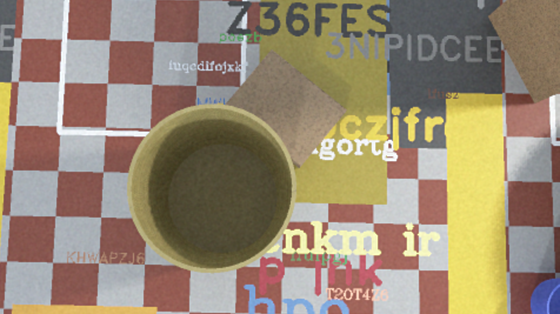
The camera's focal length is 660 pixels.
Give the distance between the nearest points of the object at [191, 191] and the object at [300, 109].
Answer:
1 centimeter
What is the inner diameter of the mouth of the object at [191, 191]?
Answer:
7 centimeters
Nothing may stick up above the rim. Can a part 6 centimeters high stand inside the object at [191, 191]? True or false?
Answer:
true
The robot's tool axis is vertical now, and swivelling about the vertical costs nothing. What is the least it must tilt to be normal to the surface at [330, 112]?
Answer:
0°
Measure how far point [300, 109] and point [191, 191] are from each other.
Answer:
9 centimeters
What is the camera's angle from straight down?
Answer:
6°
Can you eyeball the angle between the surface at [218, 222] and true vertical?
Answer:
90°
